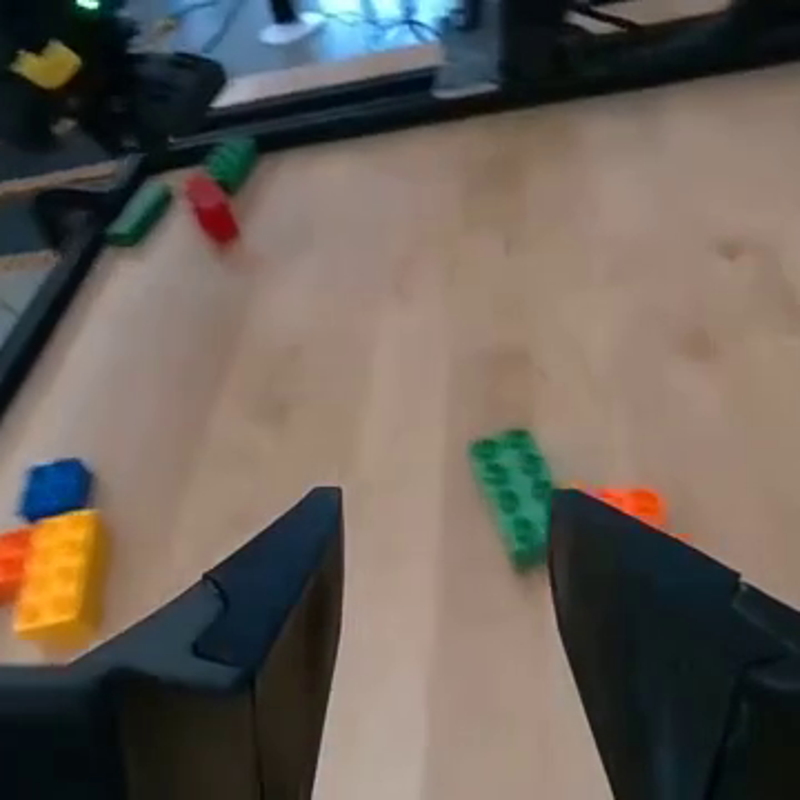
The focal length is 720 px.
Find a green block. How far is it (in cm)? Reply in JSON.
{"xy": [510, 490], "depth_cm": 32.3}
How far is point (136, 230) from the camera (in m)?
0.587
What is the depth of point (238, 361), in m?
0.458
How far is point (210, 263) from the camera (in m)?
0.544
